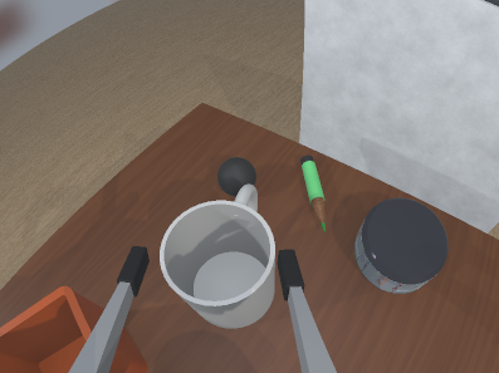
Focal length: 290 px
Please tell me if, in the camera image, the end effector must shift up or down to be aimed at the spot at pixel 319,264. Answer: Direction: down.
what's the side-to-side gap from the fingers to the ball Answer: That's 0.013 m to the right.
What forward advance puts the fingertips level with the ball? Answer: Roughly 0.136 m.
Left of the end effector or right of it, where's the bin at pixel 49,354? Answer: Left!
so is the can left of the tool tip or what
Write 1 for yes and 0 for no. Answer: 0
